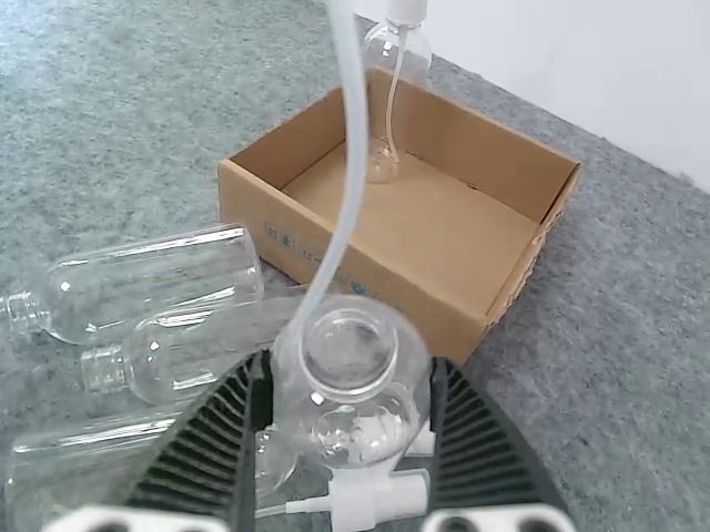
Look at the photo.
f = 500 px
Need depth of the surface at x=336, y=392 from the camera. Approx. 120 millimeters.
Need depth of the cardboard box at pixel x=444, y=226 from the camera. Approx. 332 millimeters.
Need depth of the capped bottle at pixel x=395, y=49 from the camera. Approx. 285 millimeters.
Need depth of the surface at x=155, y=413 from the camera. Approx. 221 millimeters.
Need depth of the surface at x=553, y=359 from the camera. Approx. 280 millimeters.
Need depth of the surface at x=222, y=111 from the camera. Approx. 376 millimeters.
